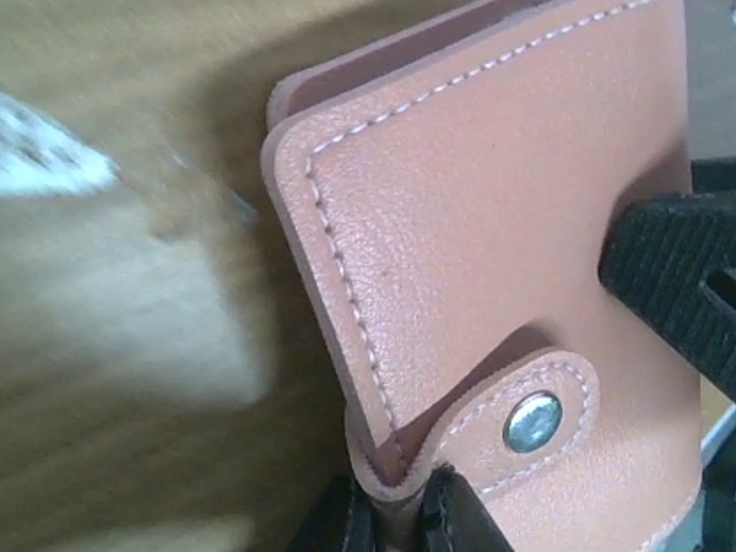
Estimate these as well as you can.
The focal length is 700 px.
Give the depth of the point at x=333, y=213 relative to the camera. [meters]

Somewhere near 0.071 m.

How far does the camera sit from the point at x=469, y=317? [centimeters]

It's about 8.8 cm away.

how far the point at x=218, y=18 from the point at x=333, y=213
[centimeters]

2.3 cm

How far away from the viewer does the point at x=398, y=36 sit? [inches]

Roughly 3.4 in from the viewpoint.

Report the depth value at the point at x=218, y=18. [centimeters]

Approximately 7.2 cm.

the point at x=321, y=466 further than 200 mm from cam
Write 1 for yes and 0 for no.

0

